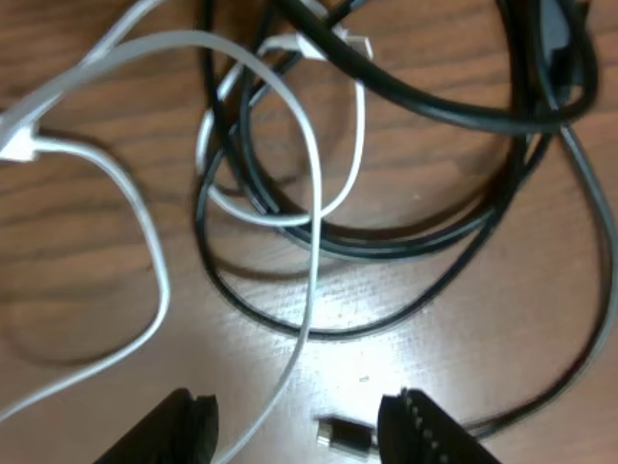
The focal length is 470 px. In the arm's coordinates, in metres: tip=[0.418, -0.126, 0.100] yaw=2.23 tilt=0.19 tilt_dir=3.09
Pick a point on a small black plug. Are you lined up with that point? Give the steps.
Small black plug: pixel (342, 435)
Where the gripper would land: (265, 253)
Error right in the picture ≈ 0.036 m
Error up in the picture ≈ -0.097 m
Picture right, in the arm's axes = (cos(yaw), sin(yaw)) = (cos(2.23), sin(2.23)) = (-0.612, 0.790)
Picture up, in the arm's axes = (-sin(yaw), cos(yaw)) = (-0.790, -0.612)
Move = error right × picture right + error up × picture up = 0.036 × (-0.612, 0.790) + (-0.097) × (-0.790, -0.612) = (0.055, 0.088) m
Target = tip + move = (0.418, -0.126) + (0.055, 0.088) = (0.473, -0.038) m
Distance to move = √(0.055² + 0.088²) = 0.104 m
Lined up (within 0.02 m)? 0.104 ≥ 0.02, so no
